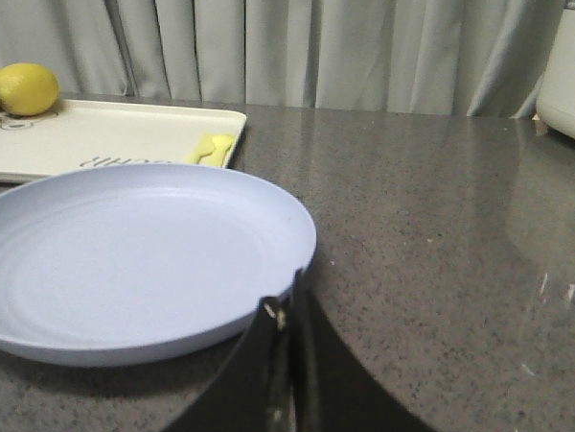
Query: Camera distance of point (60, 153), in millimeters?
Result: 492 millimeters
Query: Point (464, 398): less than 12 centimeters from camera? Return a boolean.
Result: False
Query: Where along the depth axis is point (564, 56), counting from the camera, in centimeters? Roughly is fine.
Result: 59 centimeters
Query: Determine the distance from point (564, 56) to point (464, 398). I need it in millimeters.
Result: 526 millimeters
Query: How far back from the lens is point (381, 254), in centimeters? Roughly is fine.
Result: 35 centimeters
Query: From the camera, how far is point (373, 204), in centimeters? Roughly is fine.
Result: 43 centimeters
